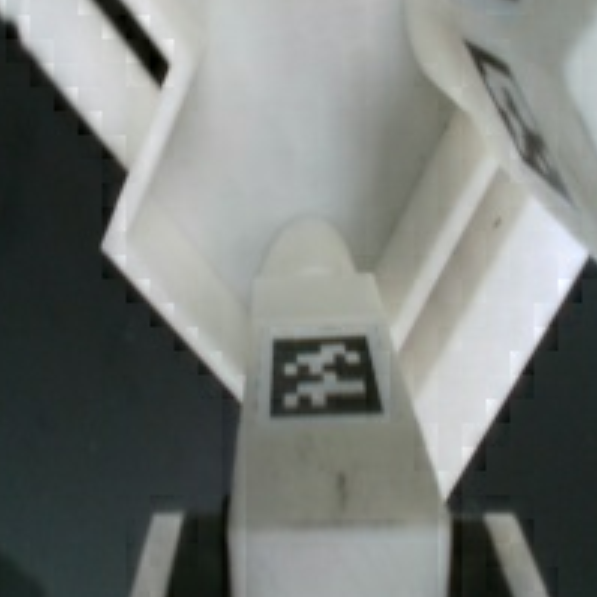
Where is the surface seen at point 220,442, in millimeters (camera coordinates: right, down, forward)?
(-27, 28, 164)

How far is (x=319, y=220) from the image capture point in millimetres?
145

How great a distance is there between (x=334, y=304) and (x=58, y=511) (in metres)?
0.120

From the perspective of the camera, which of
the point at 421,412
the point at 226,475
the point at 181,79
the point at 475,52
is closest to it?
the point at 475,52

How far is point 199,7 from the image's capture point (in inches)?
5.15

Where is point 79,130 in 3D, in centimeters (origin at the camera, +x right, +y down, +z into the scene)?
(-6.4, -2.8, 13.8)

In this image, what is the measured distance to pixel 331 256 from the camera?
0.449ft

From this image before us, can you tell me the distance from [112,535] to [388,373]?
0.125 meters

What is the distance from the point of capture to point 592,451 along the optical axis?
17.5cm

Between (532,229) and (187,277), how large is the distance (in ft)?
0.304

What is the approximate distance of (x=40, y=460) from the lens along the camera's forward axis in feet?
0.530

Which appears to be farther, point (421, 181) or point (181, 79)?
point (421, 181)

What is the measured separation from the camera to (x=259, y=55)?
13.5cm

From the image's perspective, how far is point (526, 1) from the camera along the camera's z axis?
0.224 ft

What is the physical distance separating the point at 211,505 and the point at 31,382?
0.063 metres

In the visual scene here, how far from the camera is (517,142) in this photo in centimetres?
9.3

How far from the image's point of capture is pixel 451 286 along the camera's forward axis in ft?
0.436

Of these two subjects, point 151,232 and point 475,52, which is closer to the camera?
point 475,52

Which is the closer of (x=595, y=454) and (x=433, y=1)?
(x=433, y=1)

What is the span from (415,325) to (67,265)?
10.6 cm

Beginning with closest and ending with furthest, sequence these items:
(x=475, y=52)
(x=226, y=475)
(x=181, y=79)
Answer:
(x=475, y=52) < (x=181, y=79) < (x=226, y=475)

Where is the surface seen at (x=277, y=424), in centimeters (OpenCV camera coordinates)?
(-0.3, 1.1, 7.7)
